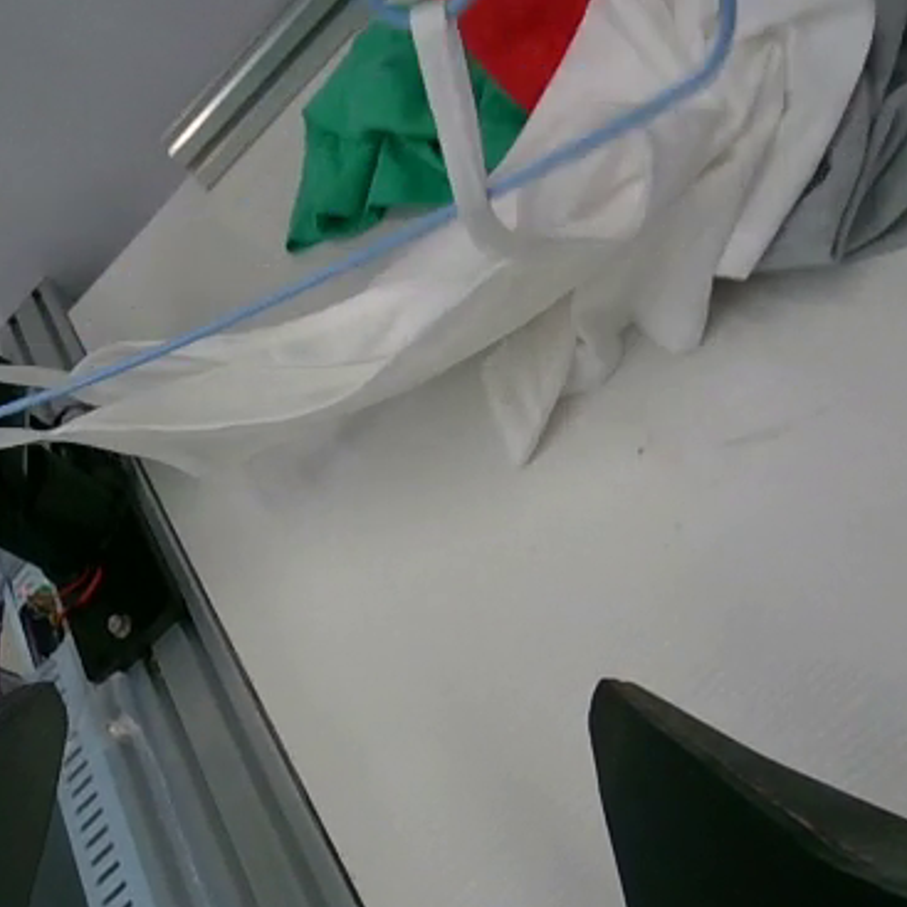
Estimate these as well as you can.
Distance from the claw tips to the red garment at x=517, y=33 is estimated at 374 millimeters.
